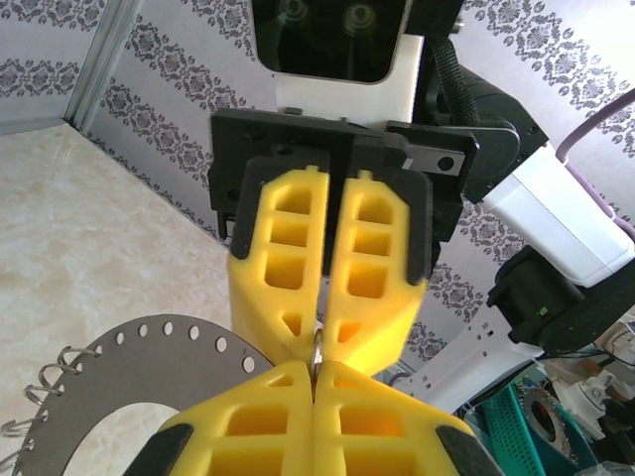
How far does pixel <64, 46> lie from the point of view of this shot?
673 mm

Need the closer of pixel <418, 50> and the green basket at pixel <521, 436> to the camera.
Pixel <418, 50>

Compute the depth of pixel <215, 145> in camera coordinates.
143 mm

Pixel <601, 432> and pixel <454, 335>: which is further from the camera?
Pixel <601, 432>

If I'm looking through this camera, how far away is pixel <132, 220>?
669 mm

